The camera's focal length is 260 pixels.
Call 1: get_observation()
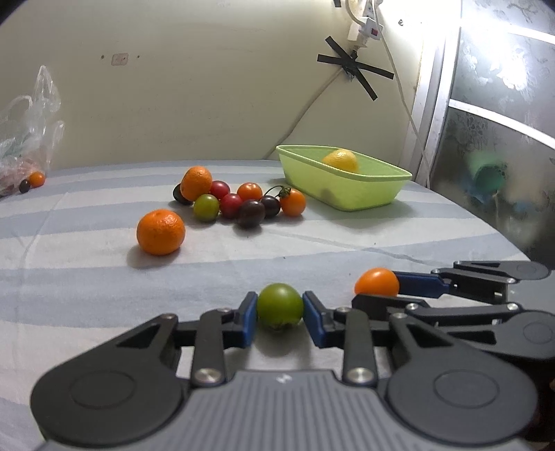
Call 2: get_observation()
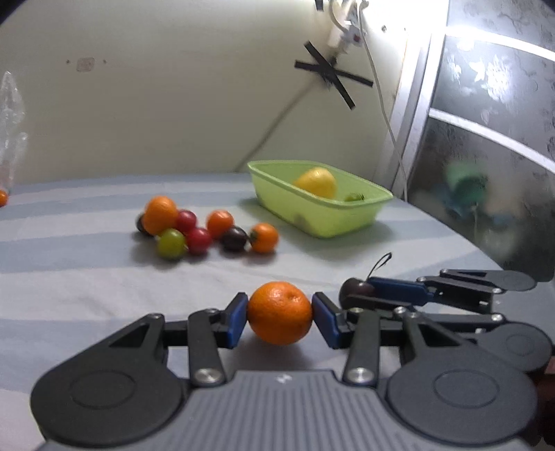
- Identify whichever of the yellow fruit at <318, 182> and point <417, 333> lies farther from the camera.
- The yellow fruit at <318, 182>, I'd say.
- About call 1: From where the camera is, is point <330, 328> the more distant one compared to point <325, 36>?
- no
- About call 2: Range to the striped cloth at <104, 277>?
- It's roughly 6.9in from the lens.
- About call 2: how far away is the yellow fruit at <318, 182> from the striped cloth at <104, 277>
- Around 10.4in, point to point.
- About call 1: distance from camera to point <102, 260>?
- About 6.8in.
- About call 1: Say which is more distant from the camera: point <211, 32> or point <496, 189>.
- I think point <496, 189>.
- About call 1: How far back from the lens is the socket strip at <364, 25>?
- 15.0in or so.
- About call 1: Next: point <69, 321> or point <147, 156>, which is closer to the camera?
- The closer one is point <69, 321>.
